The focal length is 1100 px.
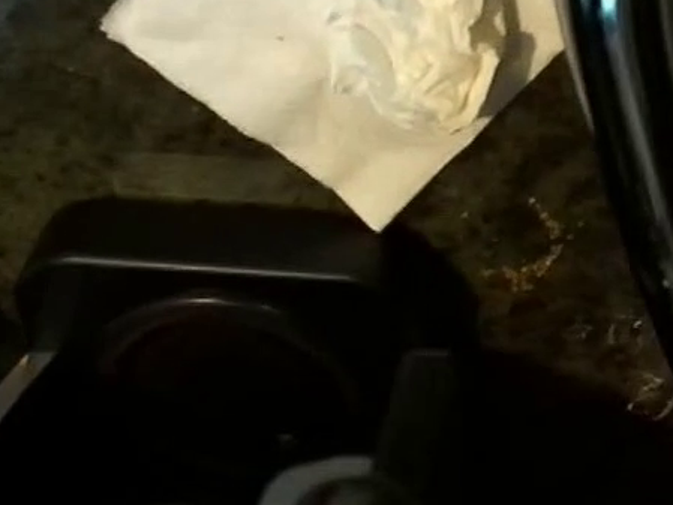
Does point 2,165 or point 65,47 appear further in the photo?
point 2,165

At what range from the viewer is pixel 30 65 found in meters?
0.514

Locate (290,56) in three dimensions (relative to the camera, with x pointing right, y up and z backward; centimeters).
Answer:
(-1.8, 8.3, -47.8)

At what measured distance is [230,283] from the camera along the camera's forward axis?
0.515m

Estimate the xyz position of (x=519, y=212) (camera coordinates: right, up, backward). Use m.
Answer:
(0.086, 0.019, -0.510)

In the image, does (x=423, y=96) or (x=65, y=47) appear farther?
(x=65, y=47)

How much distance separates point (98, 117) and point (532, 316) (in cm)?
22.5

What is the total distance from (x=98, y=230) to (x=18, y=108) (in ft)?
0.207

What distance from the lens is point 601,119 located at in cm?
26.3

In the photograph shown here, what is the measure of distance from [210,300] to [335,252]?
6.0 cm

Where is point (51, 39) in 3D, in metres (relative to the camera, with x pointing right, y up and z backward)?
(-0.118, 0.090, -0.502)

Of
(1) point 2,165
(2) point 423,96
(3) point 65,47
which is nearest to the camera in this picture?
(2) point 423,96

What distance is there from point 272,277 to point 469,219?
3.76 inches

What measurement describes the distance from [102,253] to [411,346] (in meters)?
0.146

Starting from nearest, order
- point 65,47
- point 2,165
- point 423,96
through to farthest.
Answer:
point 423,96 → point 65,47 → point 2,165

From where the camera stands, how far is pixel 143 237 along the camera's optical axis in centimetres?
53.2

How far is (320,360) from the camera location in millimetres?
532

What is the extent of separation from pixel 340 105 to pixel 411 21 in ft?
0.239

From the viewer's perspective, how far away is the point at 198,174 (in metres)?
0.535

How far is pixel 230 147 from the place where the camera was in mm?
521

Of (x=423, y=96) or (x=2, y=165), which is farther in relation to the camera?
(x=2, y=165)

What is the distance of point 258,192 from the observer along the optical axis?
21.05 inches

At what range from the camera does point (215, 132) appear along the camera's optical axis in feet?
1.693
